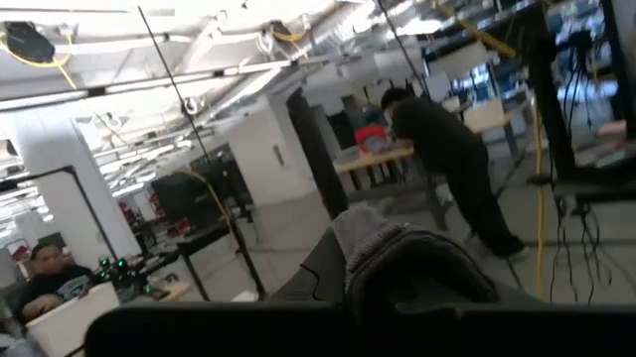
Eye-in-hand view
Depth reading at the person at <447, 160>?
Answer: 2.22 m
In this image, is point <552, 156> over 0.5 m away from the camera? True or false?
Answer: true
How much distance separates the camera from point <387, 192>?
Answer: 2.82 m
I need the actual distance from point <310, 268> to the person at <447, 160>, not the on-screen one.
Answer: 2.33 m
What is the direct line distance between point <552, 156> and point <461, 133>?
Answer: 1.36 m
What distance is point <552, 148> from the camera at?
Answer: 0.86 m
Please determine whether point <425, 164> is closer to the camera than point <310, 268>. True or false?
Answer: false
